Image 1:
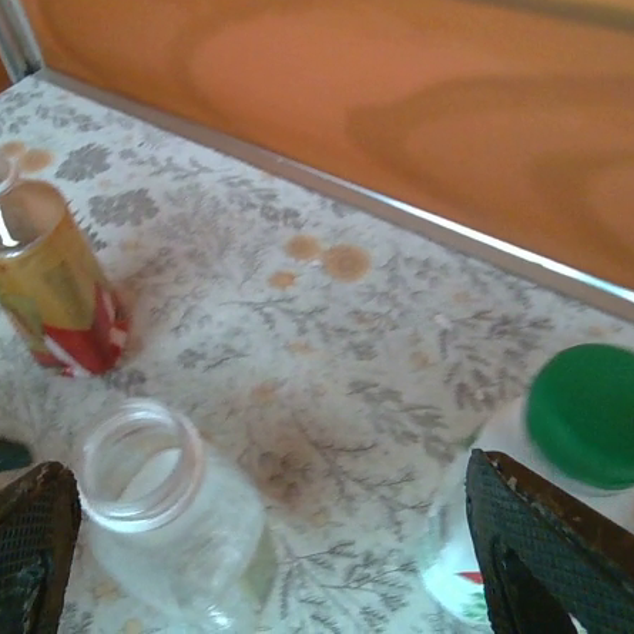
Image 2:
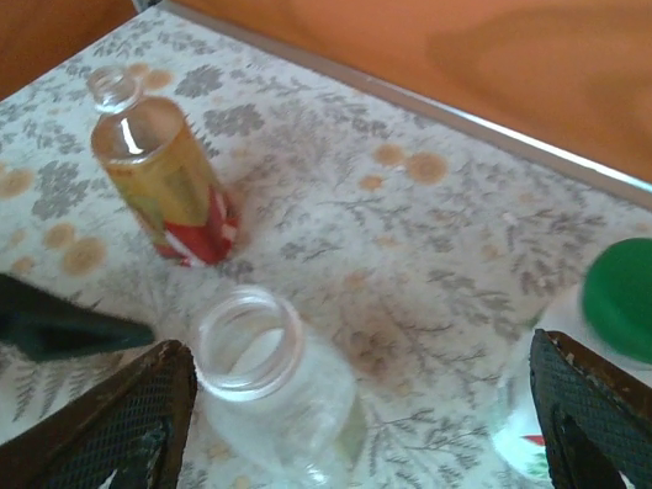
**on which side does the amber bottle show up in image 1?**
Left.

